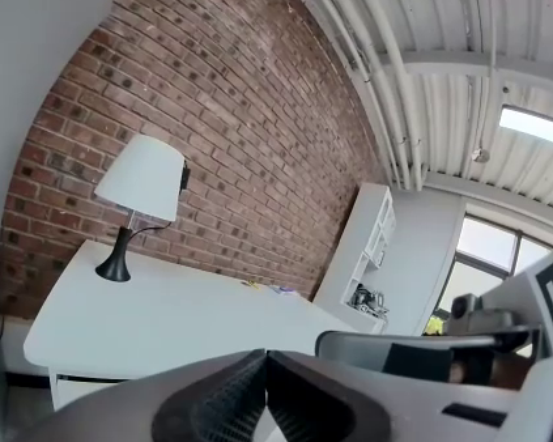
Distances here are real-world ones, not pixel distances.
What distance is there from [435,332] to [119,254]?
3.534 metres

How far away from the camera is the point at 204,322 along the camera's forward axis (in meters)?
0.436

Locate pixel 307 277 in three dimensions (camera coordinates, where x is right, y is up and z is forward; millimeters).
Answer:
(291, -514, 1733)

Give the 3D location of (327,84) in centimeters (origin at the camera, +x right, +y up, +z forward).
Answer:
(38.4, 102.6, 133.5)

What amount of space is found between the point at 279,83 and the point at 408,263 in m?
2.674

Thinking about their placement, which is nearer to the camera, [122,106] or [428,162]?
[122,106]

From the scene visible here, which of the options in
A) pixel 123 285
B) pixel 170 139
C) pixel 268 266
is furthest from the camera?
pixel 268 266

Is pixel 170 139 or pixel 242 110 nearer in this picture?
pixel 170 139

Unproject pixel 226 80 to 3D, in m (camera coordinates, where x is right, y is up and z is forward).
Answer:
(-0.221, 0.669, 0.827)

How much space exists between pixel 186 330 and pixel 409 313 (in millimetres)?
2893

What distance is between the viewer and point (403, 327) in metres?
2.176

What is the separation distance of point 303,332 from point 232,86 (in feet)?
3.666

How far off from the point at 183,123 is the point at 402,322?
3.094 metres

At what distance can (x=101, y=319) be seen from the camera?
0.823 feet

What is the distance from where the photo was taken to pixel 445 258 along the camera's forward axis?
222.3 cm

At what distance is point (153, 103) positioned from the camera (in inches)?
25.15

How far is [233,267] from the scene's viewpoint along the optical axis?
1.095 m

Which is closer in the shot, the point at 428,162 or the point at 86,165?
the point at 86,165

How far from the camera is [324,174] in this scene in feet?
5.073

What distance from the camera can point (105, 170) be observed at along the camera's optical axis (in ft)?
1.864

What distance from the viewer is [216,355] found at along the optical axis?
0.328 meters

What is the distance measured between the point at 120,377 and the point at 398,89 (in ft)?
7.308

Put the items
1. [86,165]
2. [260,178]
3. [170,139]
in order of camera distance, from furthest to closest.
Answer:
[260,178] → [170,139] → [86,165]
